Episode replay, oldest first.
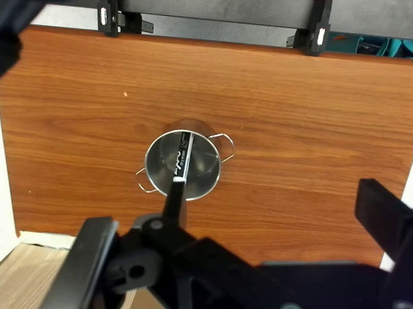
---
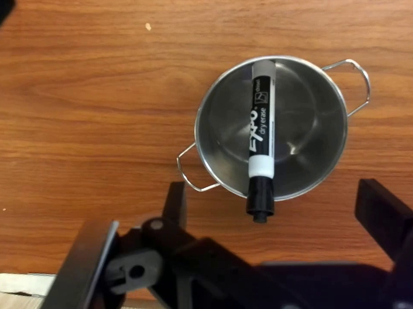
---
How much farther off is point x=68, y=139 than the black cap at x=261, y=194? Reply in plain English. Approximately 3.9in.
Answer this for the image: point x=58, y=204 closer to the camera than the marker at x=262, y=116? no
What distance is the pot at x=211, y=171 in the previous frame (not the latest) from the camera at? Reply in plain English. 17.0in.
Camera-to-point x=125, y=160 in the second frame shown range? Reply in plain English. Point x=125, y=160 in the second frame shown sits about 11.4in away.
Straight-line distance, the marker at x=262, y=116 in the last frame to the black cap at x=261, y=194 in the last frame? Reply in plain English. roughly 2.1in
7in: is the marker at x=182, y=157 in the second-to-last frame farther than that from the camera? yes
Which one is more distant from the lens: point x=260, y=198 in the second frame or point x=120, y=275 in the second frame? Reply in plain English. Point x=260, y=198 in the second frame is further away.
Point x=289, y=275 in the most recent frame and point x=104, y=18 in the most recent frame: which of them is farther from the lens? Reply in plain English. The more distant is point x=104, y=18 in the most recent frame.
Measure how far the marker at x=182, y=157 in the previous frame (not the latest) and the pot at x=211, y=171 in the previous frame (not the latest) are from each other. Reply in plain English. They're about 2.0in apart.
